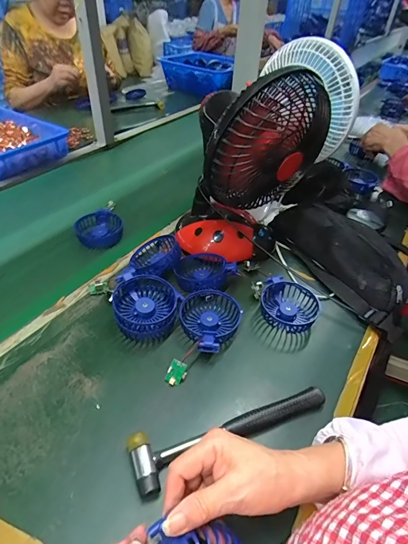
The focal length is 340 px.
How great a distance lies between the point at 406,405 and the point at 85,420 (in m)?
1.145

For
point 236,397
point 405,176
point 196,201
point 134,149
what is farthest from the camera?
point 134,149

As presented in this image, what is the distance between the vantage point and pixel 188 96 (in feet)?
4.275

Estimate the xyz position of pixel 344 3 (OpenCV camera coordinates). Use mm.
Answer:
(599, -1144, 1430)

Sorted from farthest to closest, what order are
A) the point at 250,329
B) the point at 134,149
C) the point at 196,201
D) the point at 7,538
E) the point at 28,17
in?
1. the point at 28,17
2. the point at 134,149
3. the point at 196,201
4. the point at 250,329
5. the point at 7,538

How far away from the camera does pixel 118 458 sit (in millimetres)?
371

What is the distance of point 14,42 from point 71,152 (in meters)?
0.552

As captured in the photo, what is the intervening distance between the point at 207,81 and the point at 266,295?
3.274 ft

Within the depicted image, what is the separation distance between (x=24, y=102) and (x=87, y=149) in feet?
1.464

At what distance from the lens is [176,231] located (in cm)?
65.9

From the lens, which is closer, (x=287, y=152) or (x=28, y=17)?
(x=287, y=152)

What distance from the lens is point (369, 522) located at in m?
0.236

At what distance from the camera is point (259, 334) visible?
0.511m

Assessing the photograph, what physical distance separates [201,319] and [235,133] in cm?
26.2

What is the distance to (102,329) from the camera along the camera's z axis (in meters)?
0.492

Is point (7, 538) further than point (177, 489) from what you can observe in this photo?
Yes

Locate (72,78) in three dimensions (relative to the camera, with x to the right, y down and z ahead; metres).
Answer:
(-0.422, -0.621, 1.078)

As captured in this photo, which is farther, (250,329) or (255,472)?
(250,329)

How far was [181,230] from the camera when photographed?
0.645 metres

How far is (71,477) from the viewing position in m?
0.355

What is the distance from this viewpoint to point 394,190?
75.4cm

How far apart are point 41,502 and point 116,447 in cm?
8.4

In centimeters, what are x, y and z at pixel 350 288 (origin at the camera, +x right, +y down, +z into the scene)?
(24.2, 2.8, 55.4)
